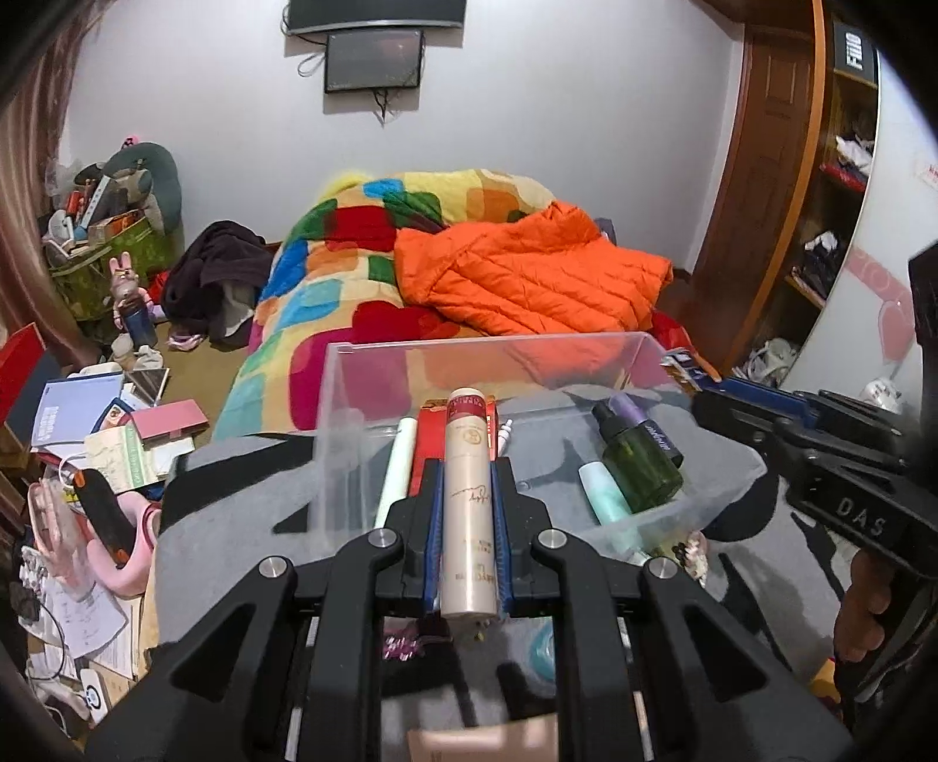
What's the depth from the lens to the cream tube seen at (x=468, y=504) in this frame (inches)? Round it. around 4 in
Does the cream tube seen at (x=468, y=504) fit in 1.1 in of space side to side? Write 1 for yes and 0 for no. 1
